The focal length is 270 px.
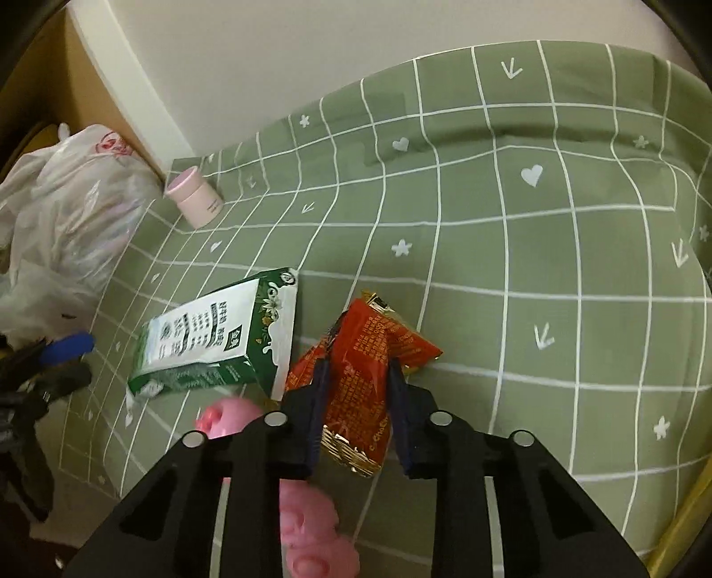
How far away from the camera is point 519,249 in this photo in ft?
0.47

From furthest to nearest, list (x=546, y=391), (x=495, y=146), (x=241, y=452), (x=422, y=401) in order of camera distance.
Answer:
(x=495, y=146) > (x=546, y=391) > (x=422, y=401) > (x=241, y=452)

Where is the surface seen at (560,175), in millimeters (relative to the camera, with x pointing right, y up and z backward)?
(121, 73, -117)

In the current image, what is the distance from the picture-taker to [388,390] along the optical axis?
10.0 cm

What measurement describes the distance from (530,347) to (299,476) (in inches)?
4.97

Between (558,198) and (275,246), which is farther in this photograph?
(275,246)

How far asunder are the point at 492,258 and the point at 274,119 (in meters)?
0.26

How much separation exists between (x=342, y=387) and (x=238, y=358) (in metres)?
0.06

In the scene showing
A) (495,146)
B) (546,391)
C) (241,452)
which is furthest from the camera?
(495,146)

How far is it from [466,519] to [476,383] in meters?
0.09

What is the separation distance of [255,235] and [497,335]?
0.719 feet

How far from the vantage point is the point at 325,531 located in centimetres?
8.7

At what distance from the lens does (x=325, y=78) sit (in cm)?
19.1

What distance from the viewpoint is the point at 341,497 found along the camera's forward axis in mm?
109

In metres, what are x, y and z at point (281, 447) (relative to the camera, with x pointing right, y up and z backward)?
(-0.021, -0.042, -0.067)

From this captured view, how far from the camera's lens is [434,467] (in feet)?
0.21

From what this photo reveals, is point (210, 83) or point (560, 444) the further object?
point (210, 83)

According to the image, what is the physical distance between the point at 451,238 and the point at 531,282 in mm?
61

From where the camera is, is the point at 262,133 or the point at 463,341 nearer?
the point at 463,341

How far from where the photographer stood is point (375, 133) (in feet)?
0.64

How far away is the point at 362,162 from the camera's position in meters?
0.22

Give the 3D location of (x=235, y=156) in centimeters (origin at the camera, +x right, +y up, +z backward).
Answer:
(-15.1, 17.9, -28.9)

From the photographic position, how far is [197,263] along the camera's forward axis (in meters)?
0.25
